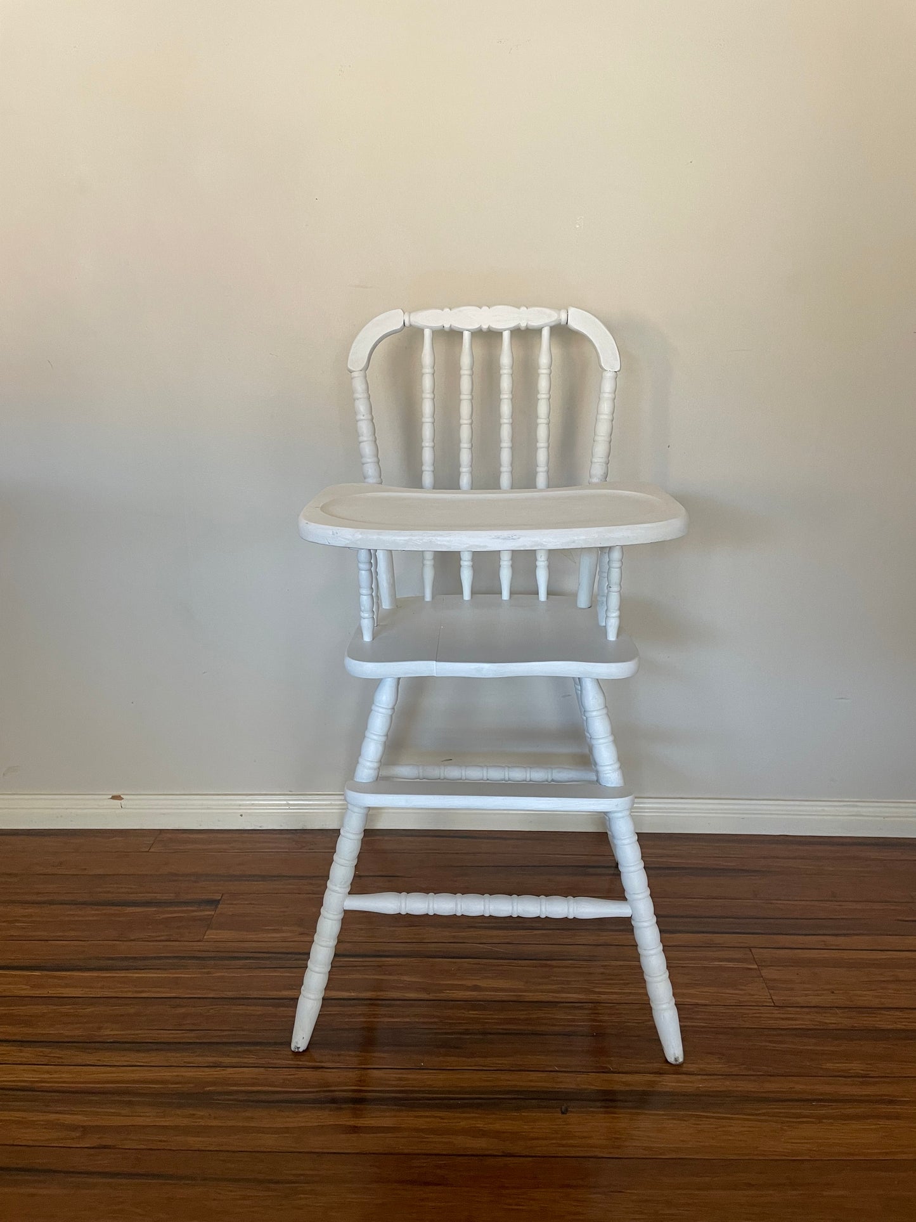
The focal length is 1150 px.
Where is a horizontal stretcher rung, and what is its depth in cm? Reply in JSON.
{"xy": [485, 905], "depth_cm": 147.3}
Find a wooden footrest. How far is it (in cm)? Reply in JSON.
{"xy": [490, 797], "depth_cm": 144.7}
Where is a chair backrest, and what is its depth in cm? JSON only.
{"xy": [466, 406], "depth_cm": 161.9}
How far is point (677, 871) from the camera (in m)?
1.857
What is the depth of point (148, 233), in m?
1.706
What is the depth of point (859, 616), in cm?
185.7
